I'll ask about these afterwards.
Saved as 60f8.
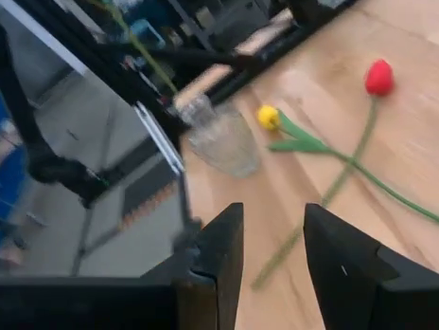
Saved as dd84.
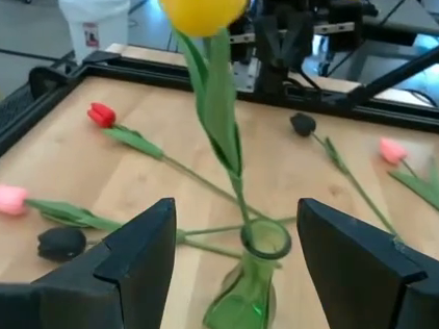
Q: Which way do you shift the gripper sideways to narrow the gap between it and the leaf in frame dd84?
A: Left
